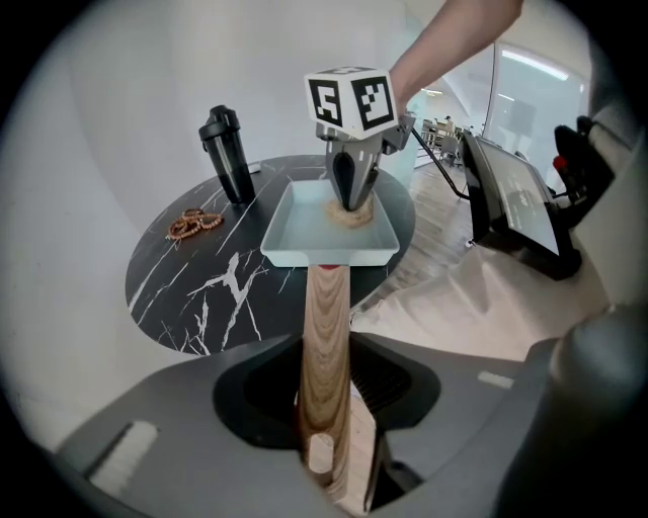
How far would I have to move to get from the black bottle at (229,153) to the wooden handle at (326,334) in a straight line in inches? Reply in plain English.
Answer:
Estimated: 14.7 inches.
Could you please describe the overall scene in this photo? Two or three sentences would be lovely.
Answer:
A dark round table with white marble-like veining holds a tall drink container, a string of brown beads and a shallow pale tray. A person's arm reaches in from the upper right, near a gripper with a black-and-white marker cube that is over a tan item in the tray. A screen on a mount is at the right, with a bright room behind it.
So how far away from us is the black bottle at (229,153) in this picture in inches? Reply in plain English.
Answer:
I'd estimate 10.0 inches.
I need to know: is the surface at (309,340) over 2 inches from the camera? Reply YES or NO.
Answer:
YES.
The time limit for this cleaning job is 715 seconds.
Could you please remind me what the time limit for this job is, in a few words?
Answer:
715 seconds
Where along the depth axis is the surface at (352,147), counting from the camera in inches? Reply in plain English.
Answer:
Roughly 7.0 inches from the viewpoint.
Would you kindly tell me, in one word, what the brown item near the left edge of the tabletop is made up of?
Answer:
Beads
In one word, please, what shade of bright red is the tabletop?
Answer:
Black
